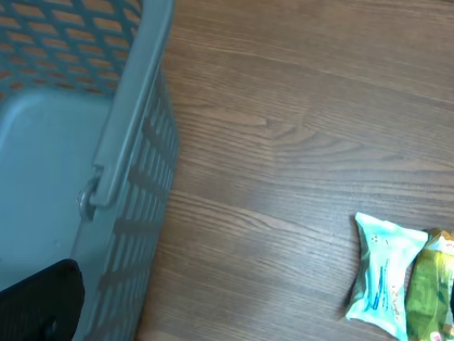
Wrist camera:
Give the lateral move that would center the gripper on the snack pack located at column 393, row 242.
right by 0.156m

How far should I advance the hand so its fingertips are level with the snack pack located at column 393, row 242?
0.258m

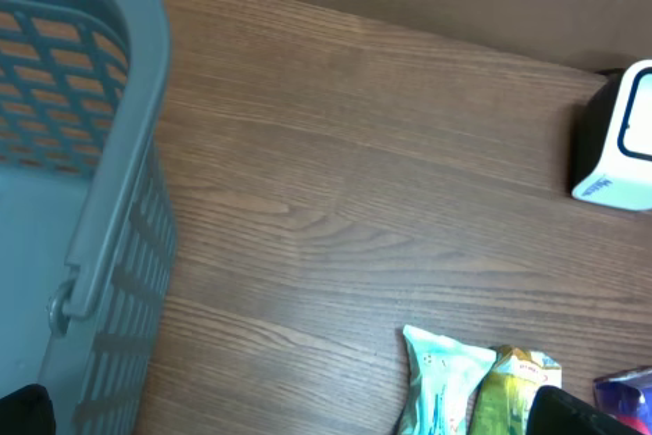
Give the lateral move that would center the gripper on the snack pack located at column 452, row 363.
right by 0.156m

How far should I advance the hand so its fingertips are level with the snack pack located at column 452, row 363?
0.258m

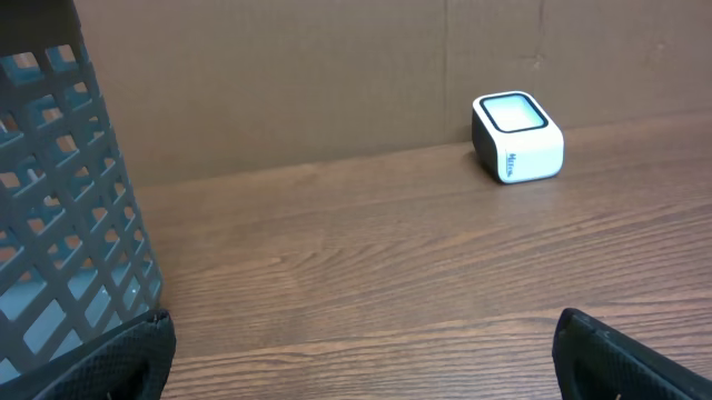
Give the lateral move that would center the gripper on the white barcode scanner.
right by 0.206m

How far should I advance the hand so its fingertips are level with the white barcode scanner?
0.385m

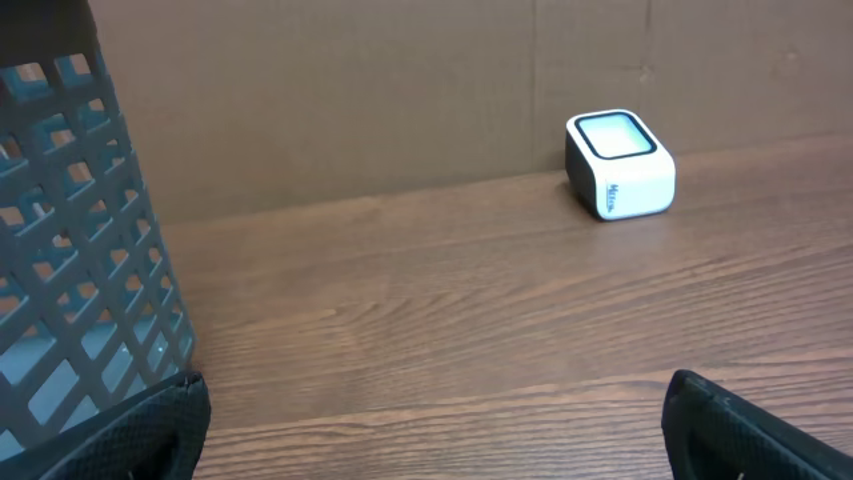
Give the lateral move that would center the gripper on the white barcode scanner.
right by 0.206m

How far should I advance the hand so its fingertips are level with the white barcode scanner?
0.385m

